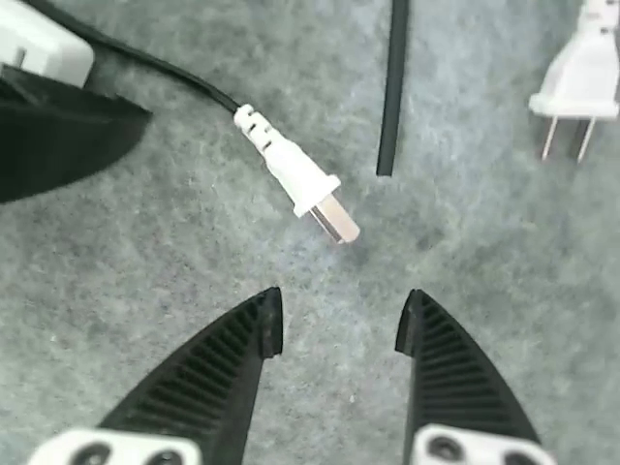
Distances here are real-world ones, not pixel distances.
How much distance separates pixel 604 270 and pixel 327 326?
10.8 centimetres

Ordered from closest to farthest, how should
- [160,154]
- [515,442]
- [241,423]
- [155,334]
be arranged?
[515,442], [241,423], [160,154], [155,334]

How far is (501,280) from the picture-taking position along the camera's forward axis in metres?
0.167

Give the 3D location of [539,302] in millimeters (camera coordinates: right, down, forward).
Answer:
(90, 29, 171)

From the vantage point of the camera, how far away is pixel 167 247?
157mm

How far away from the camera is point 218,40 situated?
0.451 feet

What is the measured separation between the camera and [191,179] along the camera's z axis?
0.150 metres

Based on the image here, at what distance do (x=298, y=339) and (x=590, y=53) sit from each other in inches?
5.35

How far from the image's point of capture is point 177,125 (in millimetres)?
145

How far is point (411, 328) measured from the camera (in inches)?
4.51

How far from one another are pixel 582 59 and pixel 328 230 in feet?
0.306

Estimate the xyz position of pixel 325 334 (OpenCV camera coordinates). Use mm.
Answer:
(8, 42, 170)

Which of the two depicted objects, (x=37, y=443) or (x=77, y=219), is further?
(x=37, y=443)

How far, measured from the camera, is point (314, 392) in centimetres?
17.8

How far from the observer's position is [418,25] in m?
0.140

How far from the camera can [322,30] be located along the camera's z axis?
0.138 m

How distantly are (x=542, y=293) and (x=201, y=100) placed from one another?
0.471 feet

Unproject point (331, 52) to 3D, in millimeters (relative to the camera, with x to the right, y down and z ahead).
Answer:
(8, -56, 140)

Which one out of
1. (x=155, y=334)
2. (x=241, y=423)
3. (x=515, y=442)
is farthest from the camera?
(x=155, y=334)

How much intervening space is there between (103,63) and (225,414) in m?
0.113

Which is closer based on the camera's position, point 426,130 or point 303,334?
point 426,130

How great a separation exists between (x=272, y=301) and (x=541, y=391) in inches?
5.19
